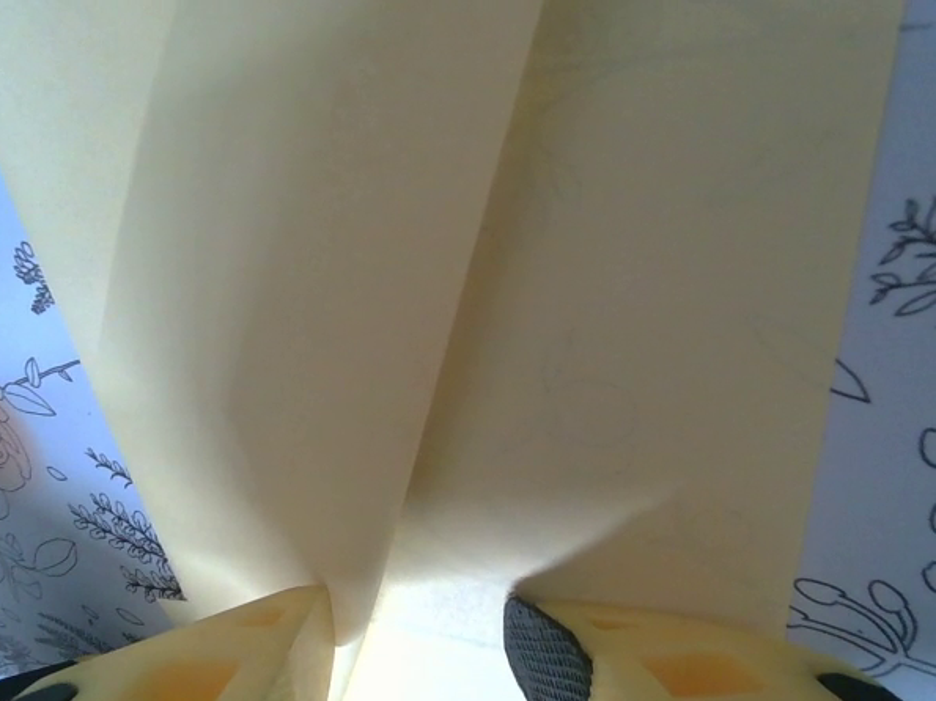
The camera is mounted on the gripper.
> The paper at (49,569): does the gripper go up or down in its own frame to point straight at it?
Down.
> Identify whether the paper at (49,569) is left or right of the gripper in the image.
Left.
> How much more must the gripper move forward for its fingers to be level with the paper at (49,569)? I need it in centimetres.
3.6cm.
